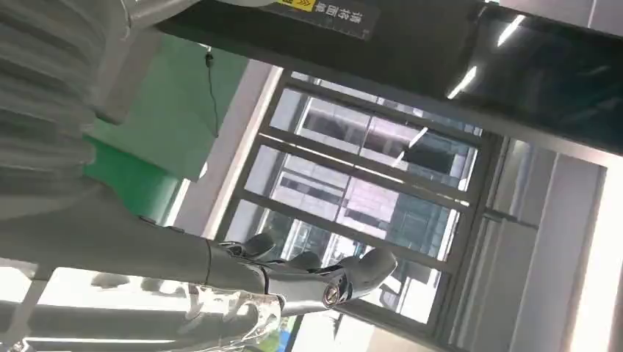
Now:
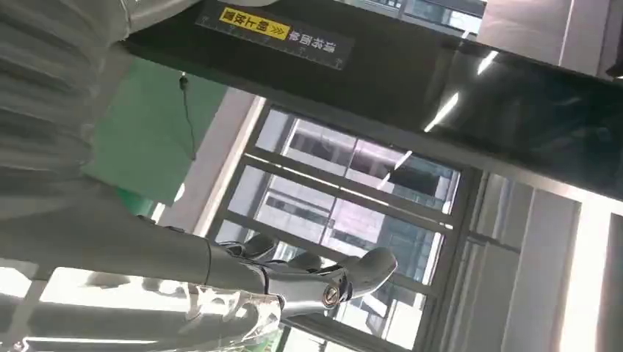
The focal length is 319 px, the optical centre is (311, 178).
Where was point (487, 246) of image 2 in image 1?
[504, 222]
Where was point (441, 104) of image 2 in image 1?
[466, 70]
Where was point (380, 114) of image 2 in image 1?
[405, 82]
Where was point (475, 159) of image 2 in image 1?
[498, 125]
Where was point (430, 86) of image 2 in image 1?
[455, 53]
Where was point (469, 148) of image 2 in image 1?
[493, 114]
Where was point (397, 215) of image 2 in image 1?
[412, 192]
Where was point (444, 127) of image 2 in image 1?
[468, 93]
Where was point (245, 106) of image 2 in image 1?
[258, 86]
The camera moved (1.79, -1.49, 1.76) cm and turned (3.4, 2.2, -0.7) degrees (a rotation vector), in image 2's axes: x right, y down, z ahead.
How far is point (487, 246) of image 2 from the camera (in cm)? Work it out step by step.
Same point in image 1: (504, 222)
Lens distortion: small
Without the rotation = (504, 222) rotated by (-3.4, -2.2, 0.7) degrees = (489, 243)
Parallax in y = 243 - 246 = -3 px, too small to triangulate
Estimated depth ≈ 211.5 cm
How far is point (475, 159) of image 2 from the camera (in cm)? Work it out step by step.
Same point in image 1: (498, 125)
Lens distortion: small
Without the rotation = (498, 125) rotated by (-3.4, -2.2, 0.7) degrees = (481, 147)
Parallax in y = 147 - 159 = -12 px
Pixels from centre = 147 - 178 = -31 px
Depth = (focal length × move down - pixels from centre × move ahead) / parallax = (319 × (-1.49) - (-31) × 1.76) / (-12) = (-475.31 - (-54.56)) / (-12) = -420.75 / (-12) = 35.1 cm
